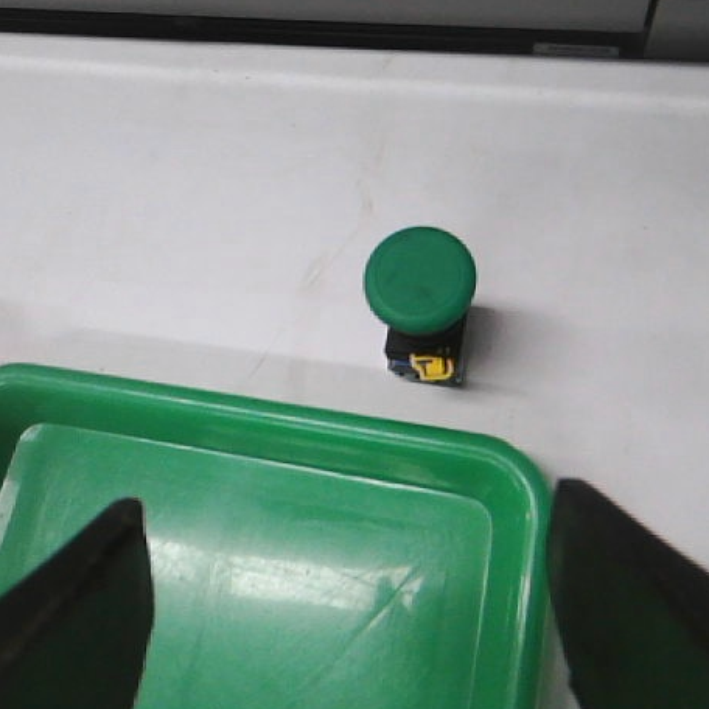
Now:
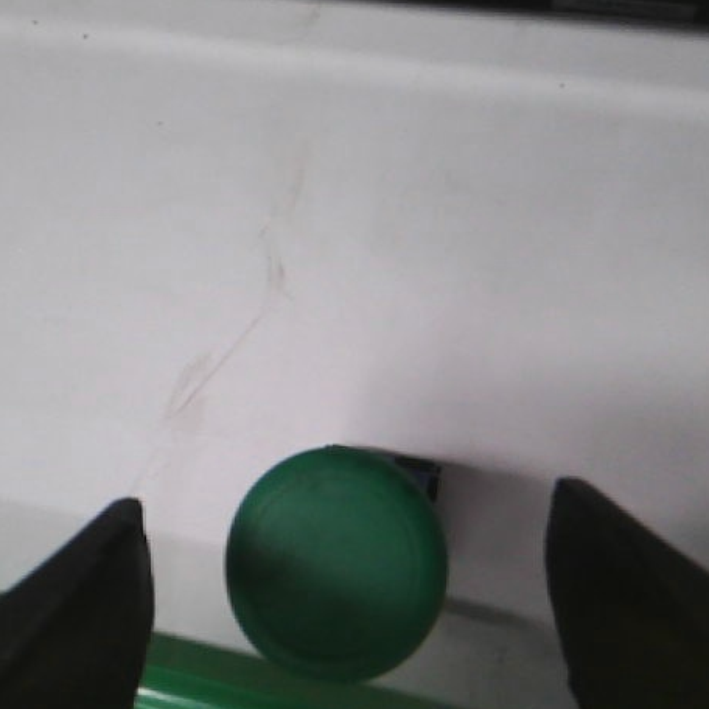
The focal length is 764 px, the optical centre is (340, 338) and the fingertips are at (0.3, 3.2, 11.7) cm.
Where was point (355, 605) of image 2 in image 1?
[430, 289]
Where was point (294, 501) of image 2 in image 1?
[399, 247]
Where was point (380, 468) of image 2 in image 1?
[442, 232]
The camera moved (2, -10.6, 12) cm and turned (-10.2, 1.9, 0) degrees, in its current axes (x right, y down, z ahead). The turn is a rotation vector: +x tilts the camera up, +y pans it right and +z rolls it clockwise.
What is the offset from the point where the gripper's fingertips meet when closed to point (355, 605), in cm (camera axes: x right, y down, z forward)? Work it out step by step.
Same point in image 1: (430, 289)
Lens distortion: small
With the camera's turn undone = (430, 289) rotated by (10.2, -1.9, 0) degrees = (406, 150)
Disparity in y = 150 - 605 = -455 px
Pixels from centre = 150 - 338 = -188 px
Depth = (focal length · move down - pixels from centre · move ahead) / disparity = (764 · (-10.6) - (-188) · 12) / (-455) = (-8098.4 - (-2256)) / (-455) = -5842.4 / (-455) = 12.8 cm
Right of the camera = (x - centre x) · depth / focal length = (355 - 340) · 12.8 / 764 = 0.3 cm
Down from the camera = (y - centre y) · depth / focal length = (605 - 338) · 12.8 / 764 = 4.5 cm
Offset = (right, down, depth) - fingertips = (0.3, 4.5, 12.8) - (0.3, 3.2, 11.7) = (0.0, 1.3, 1.1) cm
If I closed now, would that point be between the fingertips? maybe
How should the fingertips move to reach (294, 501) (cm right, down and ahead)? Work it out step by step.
Same point in image 1: (399, 247)
Lens distortion: small
With the camera's turn undone = (399, 247) rotated by (10.2, -1.9, 0) degrees = (375, 105)
Disparity in y = 105 - 501 = -396 px
Pixels from centre = 105 - 338 = -233 px
Depth = (focal length · move down - pixels from centre · move ahead) / disparity = (764 · (-10.6) - (-233) · 12) / (-396) = (-8098.4 - (-2796)) / (-396) = -5302.4 / (-396) = 13.4 cm
Right of the camera = (x - centre x) · depth / focal length = (294 - 340) · 13.4 / 764 = -0.8 cm
Down from the camera = (y - centre y) · depth / focal length = (501 - 338) · 13.4 / 764 = 2.9 cm
Offset = (right, down, depth) - fingertips = (-0.8, 2.9, 13.4) - (0.3, 3.2, 11.7) = (-1.1, -0.3, 1.7) cm
If I closed now, would that point be between the fingertips? no
